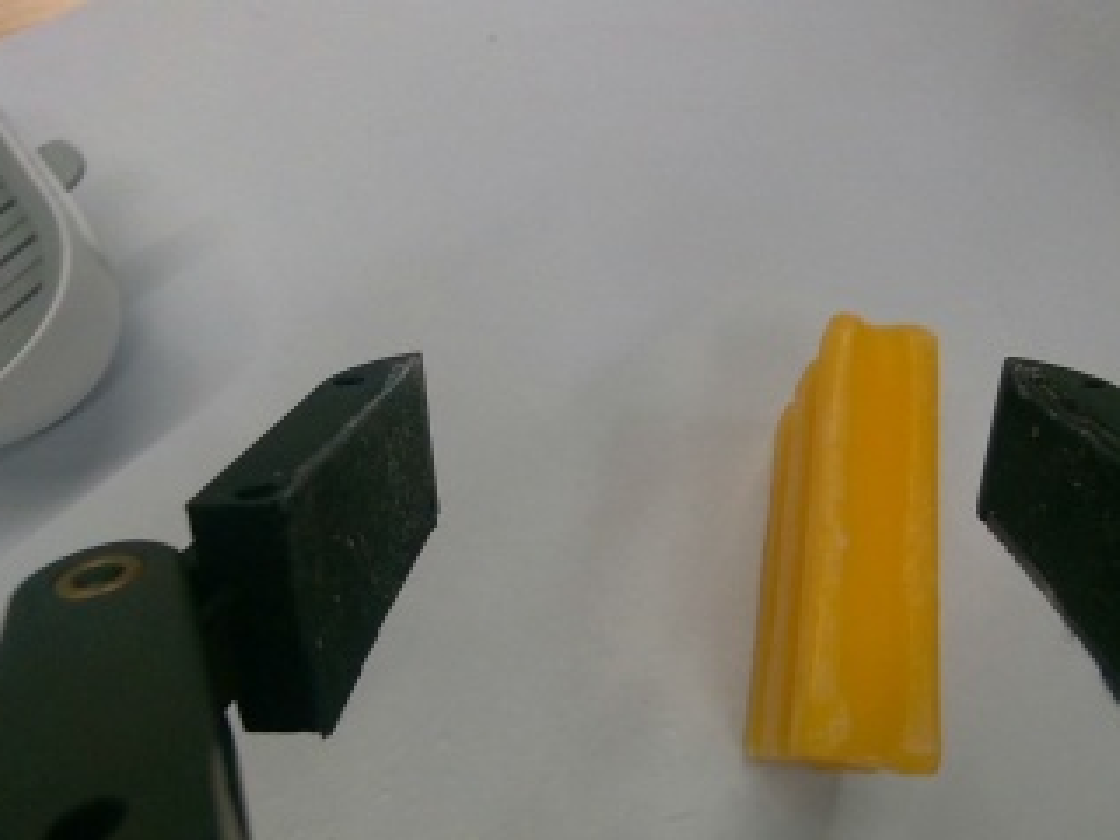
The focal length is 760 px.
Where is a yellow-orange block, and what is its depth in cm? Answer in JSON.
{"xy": [845, 705], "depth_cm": 15.5}
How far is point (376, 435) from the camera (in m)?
0.090
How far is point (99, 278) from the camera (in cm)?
21.9
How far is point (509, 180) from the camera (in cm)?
29.5
